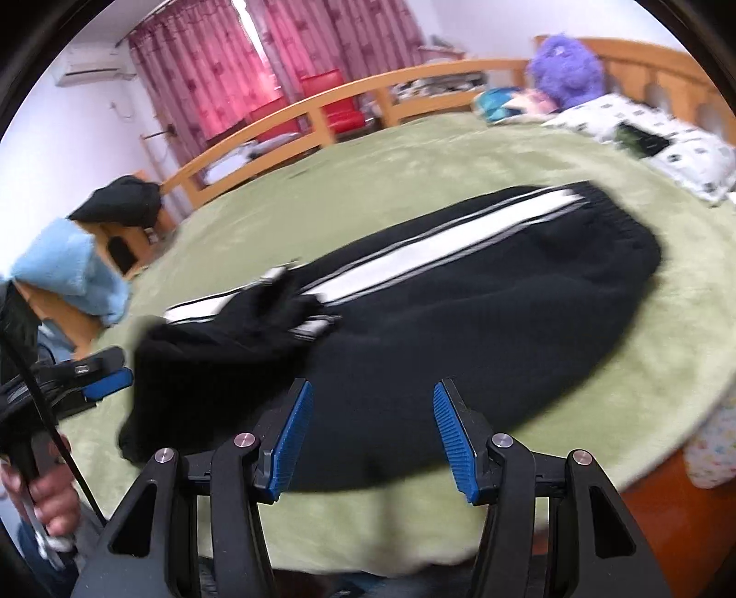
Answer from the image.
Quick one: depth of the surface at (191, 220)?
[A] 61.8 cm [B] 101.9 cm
[B]

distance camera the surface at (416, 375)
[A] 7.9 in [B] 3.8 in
[A]

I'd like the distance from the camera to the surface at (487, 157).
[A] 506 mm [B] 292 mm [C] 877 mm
[A]

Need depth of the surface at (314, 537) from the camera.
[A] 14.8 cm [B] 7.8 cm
[A]

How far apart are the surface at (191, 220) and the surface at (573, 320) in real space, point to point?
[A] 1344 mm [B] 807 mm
[A]

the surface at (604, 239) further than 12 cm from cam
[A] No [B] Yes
[B]

